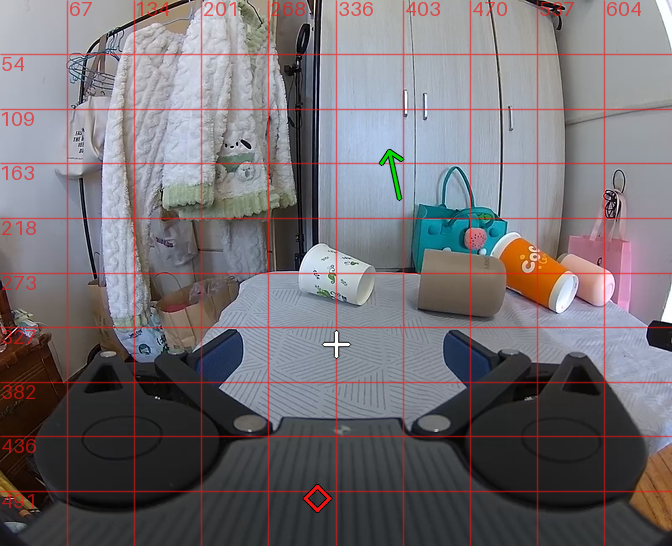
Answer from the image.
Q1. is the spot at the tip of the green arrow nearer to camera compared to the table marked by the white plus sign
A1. No.

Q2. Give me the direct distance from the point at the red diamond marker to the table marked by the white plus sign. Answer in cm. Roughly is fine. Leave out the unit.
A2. 27

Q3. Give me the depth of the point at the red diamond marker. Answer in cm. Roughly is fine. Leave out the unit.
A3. 4

